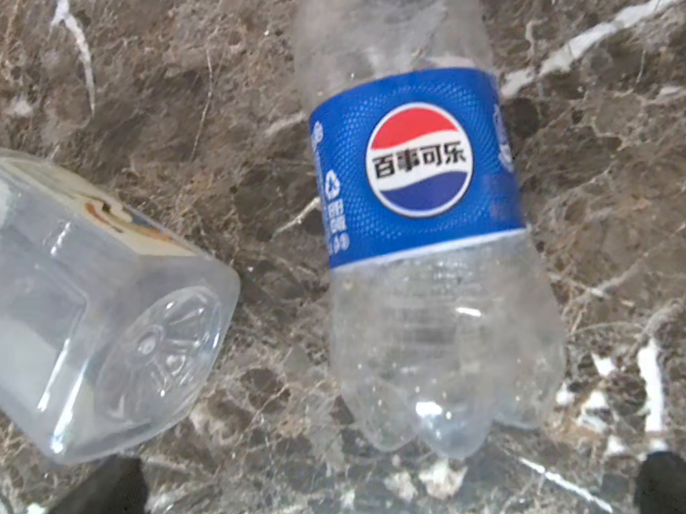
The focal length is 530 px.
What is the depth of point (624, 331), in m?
0.167
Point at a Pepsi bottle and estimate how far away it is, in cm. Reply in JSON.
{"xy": [446, 329], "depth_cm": 12.3}
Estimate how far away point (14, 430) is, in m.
0.219
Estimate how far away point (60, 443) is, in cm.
14.0
